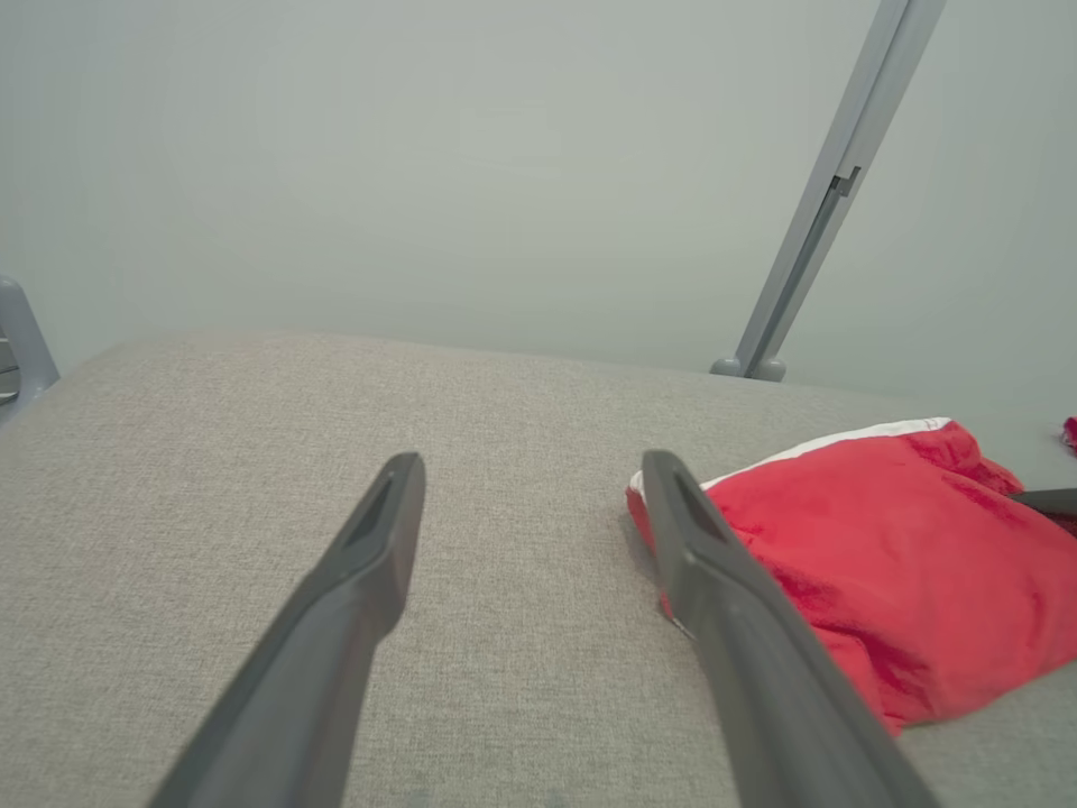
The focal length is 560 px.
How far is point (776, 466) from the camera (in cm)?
31.4
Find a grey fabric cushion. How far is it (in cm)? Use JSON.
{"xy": [49, 615], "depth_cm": 22.5}
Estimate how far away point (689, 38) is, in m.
0.561
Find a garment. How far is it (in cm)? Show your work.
Location: (942, 585)
Edge pixels: (830, 437), (1021, 683)
Apparent size = sqrt((1021 - 830)^2 + (683 - 437)^2) = 311 px
Physical size: about 15.6 cm
Depth = focal length * physical size / apparent size = 560 * 15.6 / 311 = 28.1 cm
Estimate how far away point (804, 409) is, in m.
0.452
